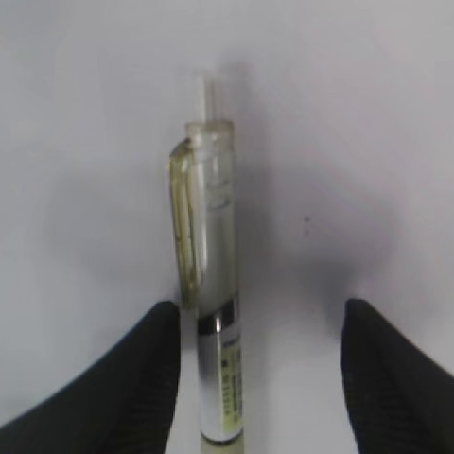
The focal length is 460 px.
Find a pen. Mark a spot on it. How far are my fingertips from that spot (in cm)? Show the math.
Where the fingertips would meet: pixel (261, 334), depth ≈ 12.0 cm
Pen: pixel (207, 285), depth ≈ 11.1 cm
Ahead = object depth - fingertip depth = 11.1 - 12.0 = -0.9 cm
Right of the fingertips ≈ -1.3 cm
Down from the fingertips ≈ -1.4 cm
Distance = sqrt(ahead^2 + right^2 + down^2) = sqrt((-0.9)^2 + (-1.3)^2 + (-1.4)^2) = 2.1 cm
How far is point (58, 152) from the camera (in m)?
0.11
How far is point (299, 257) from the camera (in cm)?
12.0
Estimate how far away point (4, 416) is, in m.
0.13
